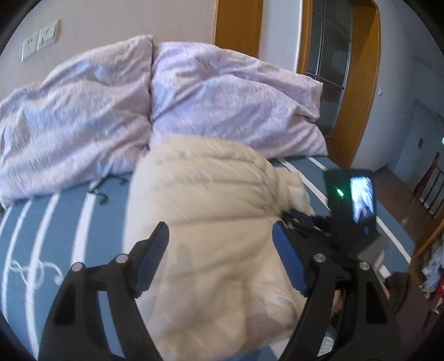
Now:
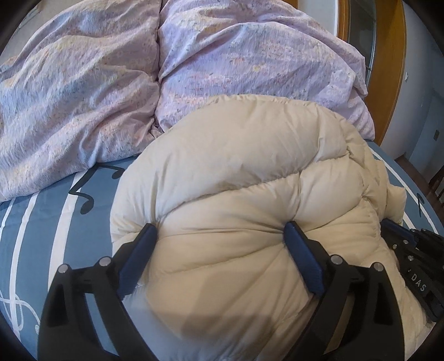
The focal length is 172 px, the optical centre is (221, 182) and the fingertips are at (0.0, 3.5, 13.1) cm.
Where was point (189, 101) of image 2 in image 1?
[170, 137]
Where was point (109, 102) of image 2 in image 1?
[118, 135]
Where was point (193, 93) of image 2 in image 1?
[172, 132]
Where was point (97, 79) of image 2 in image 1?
[110, 118]
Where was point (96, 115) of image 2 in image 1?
[110, 143]
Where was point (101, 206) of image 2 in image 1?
[115, 202]
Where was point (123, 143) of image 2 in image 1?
[127, 162]
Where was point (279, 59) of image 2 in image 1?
[228, 106]
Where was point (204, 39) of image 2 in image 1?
[178, 95]
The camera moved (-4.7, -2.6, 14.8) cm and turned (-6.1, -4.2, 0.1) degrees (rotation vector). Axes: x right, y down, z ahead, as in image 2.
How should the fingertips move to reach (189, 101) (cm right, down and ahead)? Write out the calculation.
In image 1: (170, 137)
Lens distortion: too large to triangulate
Estimated depth ≈ 24.2 cm
Right of the camera ≈ -4.9 cm
Down from the camera ≈ -12.5 cm
From the fingertips = (right, down, depth) - fingertips = (-4.9, -12.5, 24.2) - (0.0, 3.5, 13.1) = (-4.9, -16.0, 11.1) cm
Between the fingers? no
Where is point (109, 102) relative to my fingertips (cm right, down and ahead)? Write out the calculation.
In image 1: (118, 135)
Lens distortion: too large to triangulate
Estimated depth ≈ 20.1 cm
Right of the camera ≈ -17.2 cm
Down from the camera ≈ -12.2 cm
From the fingertips = (right, down, depth) - fingertips = (-17.2, -12.2, 20.1) - (0.0, 3.5, 13.1) = (-17.2, -15.7, 7.0) cm
Between the fingers? no
